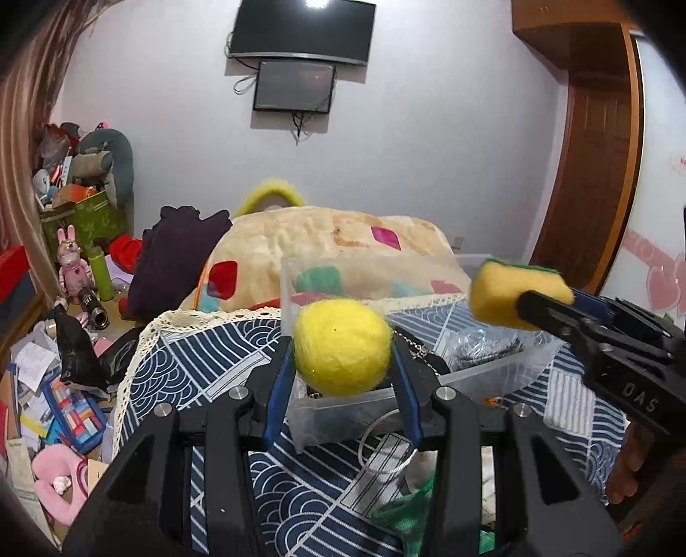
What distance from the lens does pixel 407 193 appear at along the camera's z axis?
1.546 metres

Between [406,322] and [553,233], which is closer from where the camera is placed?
[406,322]

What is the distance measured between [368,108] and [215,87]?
2.786 ft

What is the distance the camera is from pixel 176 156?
1.144 metres

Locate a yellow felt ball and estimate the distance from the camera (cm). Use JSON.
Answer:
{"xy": [343, 347], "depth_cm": 10.3}

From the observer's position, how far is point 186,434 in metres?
0.061

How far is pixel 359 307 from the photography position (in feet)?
0.397

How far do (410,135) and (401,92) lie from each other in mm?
266

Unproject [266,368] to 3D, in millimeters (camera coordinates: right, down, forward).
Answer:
(-30, 35, 94)

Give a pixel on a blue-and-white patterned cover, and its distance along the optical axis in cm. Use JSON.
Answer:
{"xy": [308, 497], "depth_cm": 13.3}

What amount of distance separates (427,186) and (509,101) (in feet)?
3.147

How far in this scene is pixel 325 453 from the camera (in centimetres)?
16.4

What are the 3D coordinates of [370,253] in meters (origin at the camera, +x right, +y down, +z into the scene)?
(0.067, -0.059, 0.649)

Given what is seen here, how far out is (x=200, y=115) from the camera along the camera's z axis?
1.062 metres

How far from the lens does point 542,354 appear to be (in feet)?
0.555

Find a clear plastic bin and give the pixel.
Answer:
(338,415)

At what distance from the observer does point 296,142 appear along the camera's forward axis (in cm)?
126.8

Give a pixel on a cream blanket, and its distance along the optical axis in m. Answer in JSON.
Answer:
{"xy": [335, 240], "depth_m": 0.673}

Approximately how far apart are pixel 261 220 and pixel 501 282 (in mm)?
685

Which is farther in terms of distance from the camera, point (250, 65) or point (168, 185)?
point (168, 185)

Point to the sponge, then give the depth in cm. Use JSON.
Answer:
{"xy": [510, 295], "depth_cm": 12.8}
